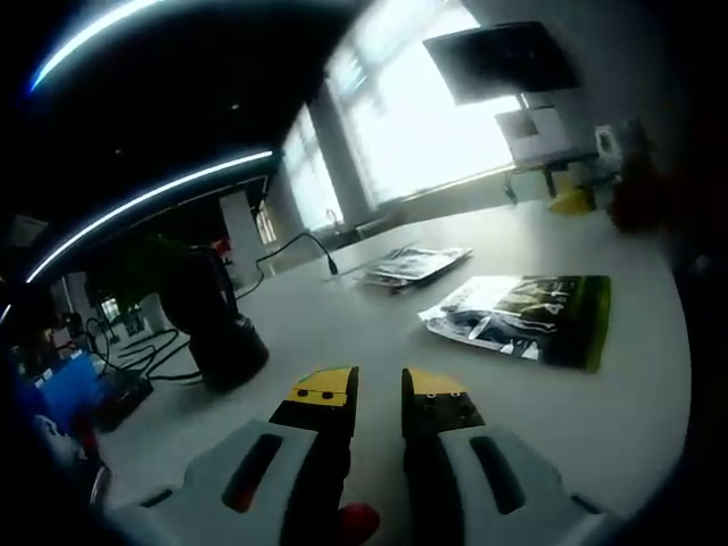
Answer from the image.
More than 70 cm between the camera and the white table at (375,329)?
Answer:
no
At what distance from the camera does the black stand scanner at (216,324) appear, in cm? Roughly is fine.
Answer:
21 cm
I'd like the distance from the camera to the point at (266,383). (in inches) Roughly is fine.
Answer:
8 in
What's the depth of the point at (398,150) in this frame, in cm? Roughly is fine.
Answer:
176 cm
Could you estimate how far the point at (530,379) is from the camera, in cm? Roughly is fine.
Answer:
11 cm
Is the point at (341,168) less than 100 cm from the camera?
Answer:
no
